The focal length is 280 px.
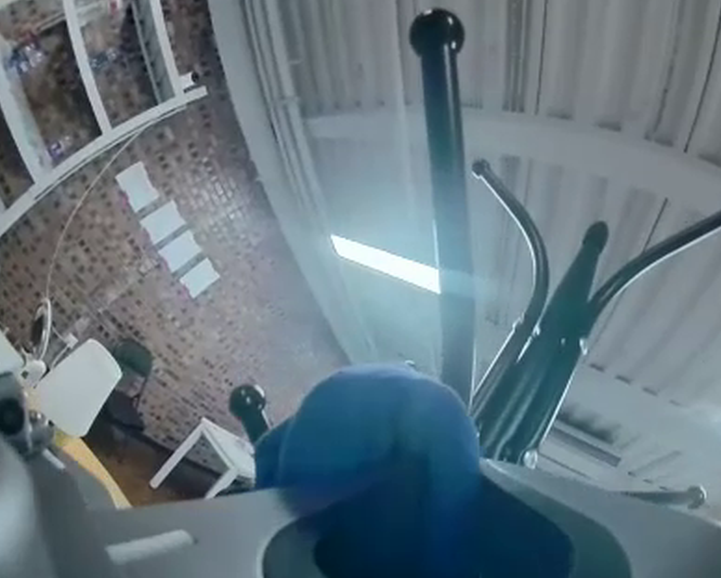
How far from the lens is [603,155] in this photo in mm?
817

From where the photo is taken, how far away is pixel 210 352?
276.2 centimetres

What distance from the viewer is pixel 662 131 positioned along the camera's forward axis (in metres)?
0.694

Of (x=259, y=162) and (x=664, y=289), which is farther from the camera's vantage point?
(x=259, y=162)

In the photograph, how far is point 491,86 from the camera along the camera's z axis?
1.246 m

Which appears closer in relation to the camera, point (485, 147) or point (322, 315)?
point (485, 147)

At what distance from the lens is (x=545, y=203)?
4.509ft

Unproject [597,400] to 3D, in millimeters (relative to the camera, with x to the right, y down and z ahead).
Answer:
(1786, 862, 1531)

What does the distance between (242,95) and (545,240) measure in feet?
8.411

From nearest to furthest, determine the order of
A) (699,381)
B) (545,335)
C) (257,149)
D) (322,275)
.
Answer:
1. (545,335)
2. (699,381)
3. (257,149)
4. (322,275)

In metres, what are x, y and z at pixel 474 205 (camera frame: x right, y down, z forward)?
(0.747, -0.593, 1.782)

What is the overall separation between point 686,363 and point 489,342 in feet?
5.194

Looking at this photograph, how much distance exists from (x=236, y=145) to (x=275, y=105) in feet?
1.531

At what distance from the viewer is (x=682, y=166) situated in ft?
1.857

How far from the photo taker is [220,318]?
2.743m

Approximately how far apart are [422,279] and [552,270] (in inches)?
35.26

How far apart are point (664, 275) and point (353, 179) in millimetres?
2446

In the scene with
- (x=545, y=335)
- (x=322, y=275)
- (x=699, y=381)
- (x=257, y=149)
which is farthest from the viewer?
(x=322, y=275)

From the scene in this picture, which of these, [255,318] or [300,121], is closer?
[300,121]

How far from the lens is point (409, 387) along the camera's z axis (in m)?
0.088

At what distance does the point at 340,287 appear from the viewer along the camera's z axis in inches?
125.86

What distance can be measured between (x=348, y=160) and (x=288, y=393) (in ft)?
9.300

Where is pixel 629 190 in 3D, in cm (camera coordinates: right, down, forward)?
(127.8, -55.8, 95.3)
